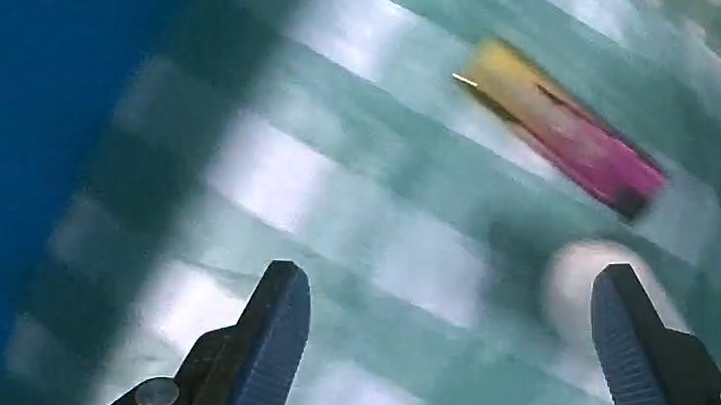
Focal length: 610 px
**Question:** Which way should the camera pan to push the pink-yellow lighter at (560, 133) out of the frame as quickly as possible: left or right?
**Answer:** Left.

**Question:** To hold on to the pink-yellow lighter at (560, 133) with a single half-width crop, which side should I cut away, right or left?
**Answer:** Left.

